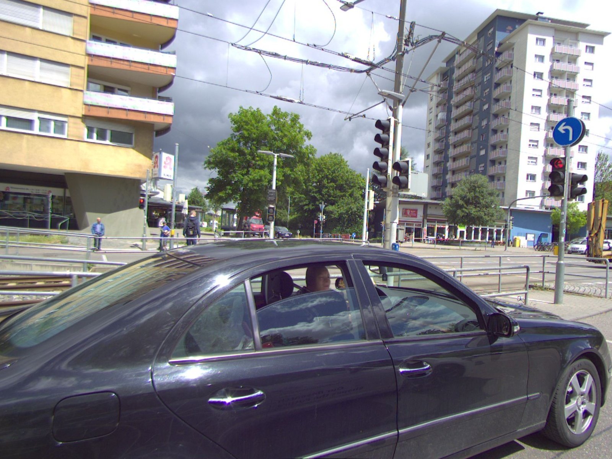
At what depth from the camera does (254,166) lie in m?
28.5

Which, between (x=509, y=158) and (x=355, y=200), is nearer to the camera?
(x=355, y=200)

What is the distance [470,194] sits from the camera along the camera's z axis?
4748 centimetres

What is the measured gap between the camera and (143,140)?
2382 centimetres

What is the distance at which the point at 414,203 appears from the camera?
58087 millimetres

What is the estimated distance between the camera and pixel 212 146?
2970cm

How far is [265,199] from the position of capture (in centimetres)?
1438

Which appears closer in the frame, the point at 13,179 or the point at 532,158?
the point at 13,179

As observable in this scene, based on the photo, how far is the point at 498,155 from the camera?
66.7m

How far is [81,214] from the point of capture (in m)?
24.0

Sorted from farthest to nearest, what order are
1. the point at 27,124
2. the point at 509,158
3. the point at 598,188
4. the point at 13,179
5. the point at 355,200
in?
the point at 598,188 → the point at 509,158 → the point at 355,200 → the point at 13,179 → the point at 27,124

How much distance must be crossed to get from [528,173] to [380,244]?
71.8 m

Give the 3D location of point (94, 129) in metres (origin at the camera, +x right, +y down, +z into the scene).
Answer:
(-12.39, -5.66, 22.93)

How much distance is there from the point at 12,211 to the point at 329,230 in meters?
42.0

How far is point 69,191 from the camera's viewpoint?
24054mm

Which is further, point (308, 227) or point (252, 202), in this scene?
point (308, 227)

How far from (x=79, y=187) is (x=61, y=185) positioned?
299 centimetres

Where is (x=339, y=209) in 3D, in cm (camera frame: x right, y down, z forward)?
(536, -297, 5937)

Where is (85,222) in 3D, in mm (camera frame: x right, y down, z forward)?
(-13456, -389, 23881)

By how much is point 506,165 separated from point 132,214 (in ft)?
203

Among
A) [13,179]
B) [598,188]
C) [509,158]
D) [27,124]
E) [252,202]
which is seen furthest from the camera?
[598,188]

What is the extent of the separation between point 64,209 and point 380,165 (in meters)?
25.4

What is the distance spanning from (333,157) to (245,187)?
36020 mm
